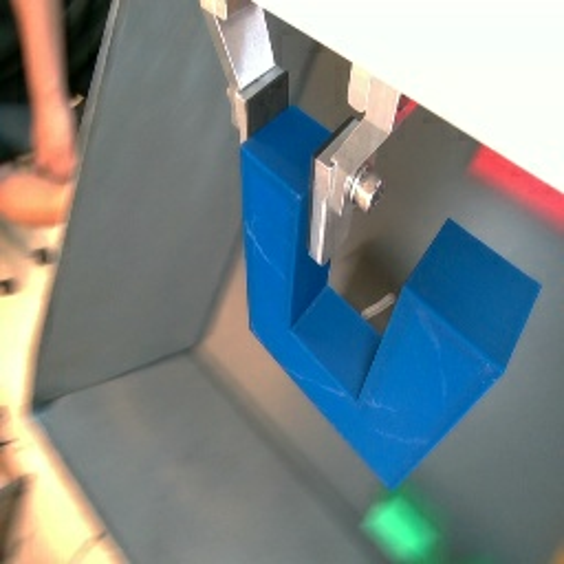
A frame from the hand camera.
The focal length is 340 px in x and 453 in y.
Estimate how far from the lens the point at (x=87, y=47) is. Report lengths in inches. About 28.7 inches.
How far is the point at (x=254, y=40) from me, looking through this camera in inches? That's 5.0 inches.
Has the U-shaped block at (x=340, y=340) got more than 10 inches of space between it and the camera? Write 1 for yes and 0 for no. 0
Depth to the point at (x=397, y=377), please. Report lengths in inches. Somewhere near 4.8 inches.
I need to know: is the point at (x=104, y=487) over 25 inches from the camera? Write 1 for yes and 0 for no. 0
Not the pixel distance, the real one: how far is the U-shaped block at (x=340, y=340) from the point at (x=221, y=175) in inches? Roughly 12.7 inches.
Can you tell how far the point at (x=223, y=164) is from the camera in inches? It's roughly 17.3 inches from the lens.
